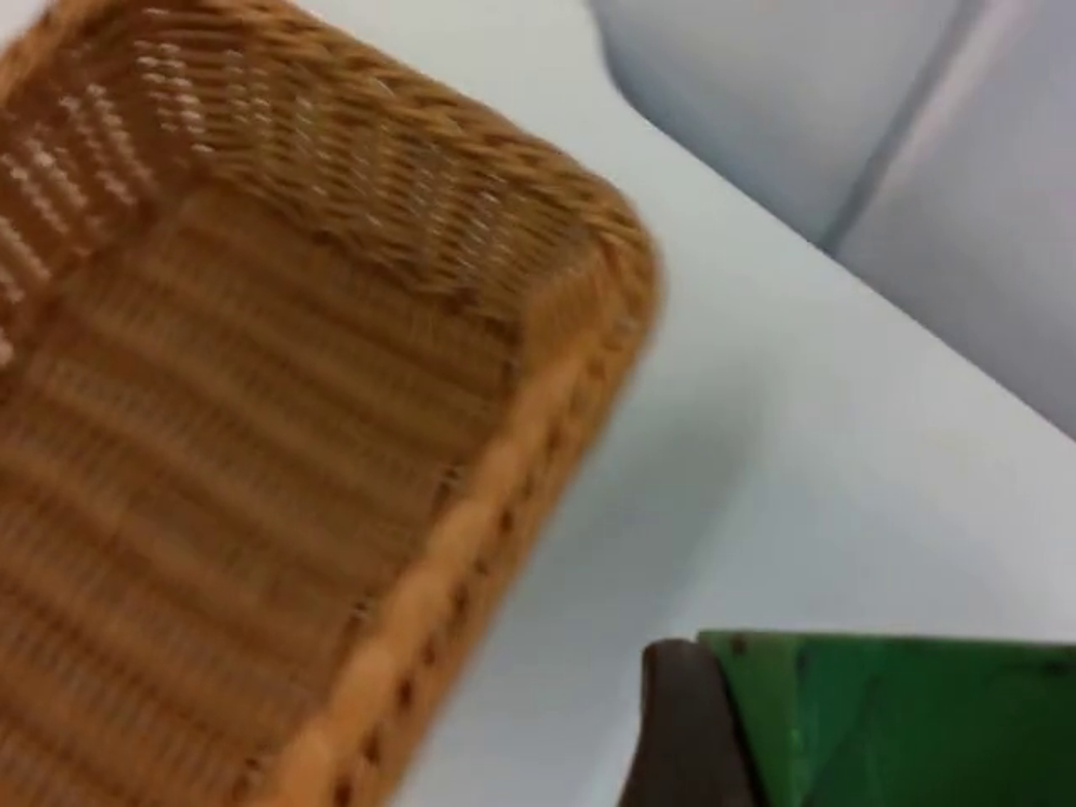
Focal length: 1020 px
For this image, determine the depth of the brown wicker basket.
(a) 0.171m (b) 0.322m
b
